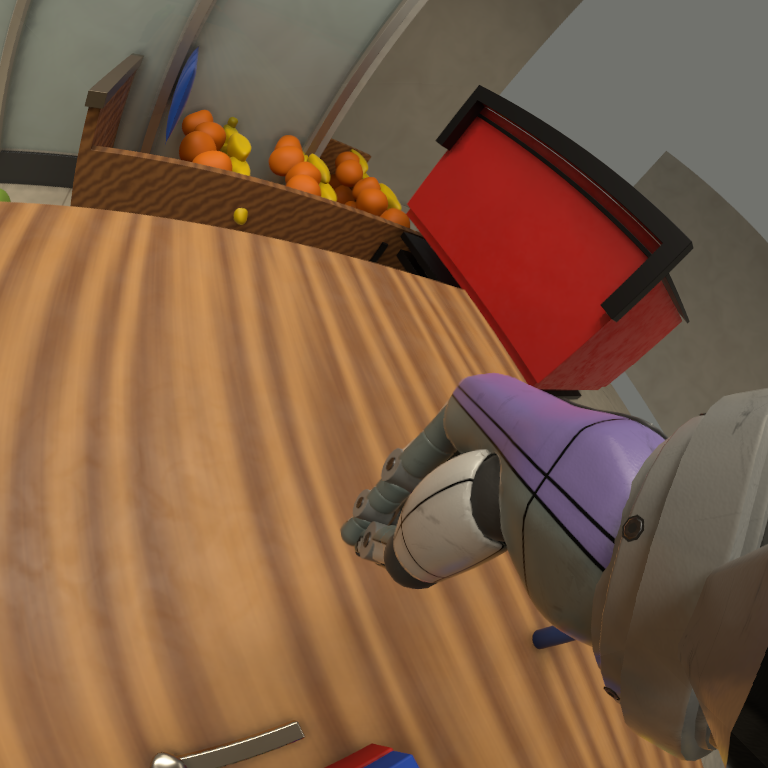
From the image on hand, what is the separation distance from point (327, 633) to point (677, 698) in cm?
29.9

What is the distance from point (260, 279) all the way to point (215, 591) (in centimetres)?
39.2

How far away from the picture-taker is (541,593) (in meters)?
0.06

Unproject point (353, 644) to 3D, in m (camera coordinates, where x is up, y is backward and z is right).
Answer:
(-0.215, -0.265, -0.025)

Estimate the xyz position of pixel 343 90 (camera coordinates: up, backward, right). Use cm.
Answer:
(145.7, -151.0, -20.1)

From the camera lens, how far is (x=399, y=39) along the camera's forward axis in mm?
2224

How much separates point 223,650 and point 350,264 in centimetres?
60.1

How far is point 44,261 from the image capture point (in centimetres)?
29.6

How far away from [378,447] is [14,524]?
1.191 ft

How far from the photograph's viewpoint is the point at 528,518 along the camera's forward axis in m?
0.07

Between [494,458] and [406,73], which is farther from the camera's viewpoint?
[406,73]

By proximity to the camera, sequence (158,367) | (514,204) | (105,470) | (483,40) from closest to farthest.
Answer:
(105,470) → (158,367) → (514,204) → (483,40)

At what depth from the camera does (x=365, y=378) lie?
48.5cm

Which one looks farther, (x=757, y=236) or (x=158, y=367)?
(x=757, y=236)

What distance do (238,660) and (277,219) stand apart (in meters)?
1.37

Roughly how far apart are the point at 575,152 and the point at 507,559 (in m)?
1.04

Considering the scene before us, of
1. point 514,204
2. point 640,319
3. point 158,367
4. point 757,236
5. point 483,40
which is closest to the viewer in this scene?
point 158,367

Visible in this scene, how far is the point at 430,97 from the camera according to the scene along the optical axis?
2797mm

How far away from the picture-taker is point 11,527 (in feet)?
0.54

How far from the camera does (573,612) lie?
0.172 ft

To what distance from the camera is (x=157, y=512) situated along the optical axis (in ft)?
0.81

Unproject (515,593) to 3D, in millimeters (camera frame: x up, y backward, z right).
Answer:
(-250, -392, 157)

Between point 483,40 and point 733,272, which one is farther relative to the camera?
point 733,272
